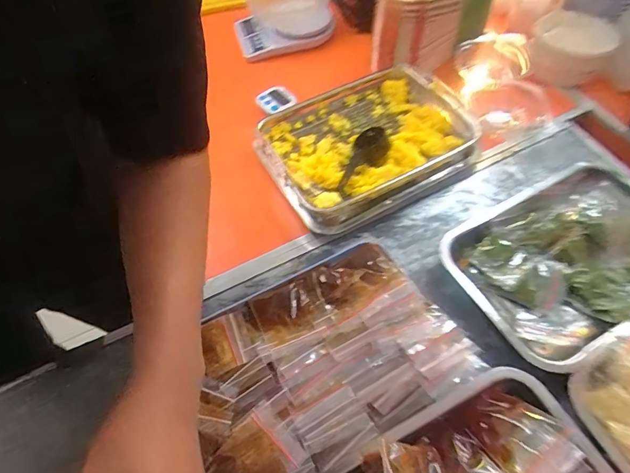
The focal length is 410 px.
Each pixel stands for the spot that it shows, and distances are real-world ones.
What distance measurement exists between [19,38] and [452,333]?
2.696 feet

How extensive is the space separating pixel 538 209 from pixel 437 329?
258 millimetres

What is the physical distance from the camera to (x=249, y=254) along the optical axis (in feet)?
1.974

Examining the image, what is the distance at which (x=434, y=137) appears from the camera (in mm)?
640

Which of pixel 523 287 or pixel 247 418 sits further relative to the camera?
pixel 523 287

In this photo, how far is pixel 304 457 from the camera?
1.360 ft

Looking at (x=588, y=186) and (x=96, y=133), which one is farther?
(x=96, y=133)

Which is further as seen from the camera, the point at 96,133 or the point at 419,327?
the point at 96,133

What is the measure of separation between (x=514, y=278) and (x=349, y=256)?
0.205m

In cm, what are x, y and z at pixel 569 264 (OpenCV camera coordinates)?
(32.5, 3.6, 53.4)

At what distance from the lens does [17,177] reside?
0.721 meters

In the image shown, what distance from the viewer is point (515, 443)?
402 mm

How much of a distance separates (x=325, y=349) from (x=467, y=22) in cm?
65.6

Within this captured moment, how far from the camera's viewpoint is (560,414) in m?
0.415

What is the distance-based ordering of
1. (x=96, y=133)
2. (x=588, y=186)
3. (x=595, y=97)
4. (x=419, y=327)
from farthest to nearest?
1. (x=96, y=133)
2. (x=595, y=97)
3. (x=588, y=186)
4. (x=419, y=327)

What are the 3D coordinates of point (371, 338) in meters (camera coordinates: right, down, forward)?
(0.064, 0.115, 0.468)

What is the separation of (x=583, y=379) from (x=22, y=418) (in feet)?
2.127

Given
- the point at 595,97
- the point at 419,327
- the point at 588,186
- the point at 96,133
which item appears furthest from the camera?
the point at 96,133

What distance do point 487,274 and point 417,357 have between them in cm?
15.3

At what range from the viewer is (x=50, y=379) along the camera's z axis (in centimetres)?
52.4

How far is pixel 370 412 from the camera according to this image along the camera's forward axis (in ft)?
1.419

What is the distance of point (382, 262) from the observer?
0.526 m

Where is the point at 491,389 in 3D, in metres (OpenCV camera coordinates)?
(0.184, 0.159, 0.433)
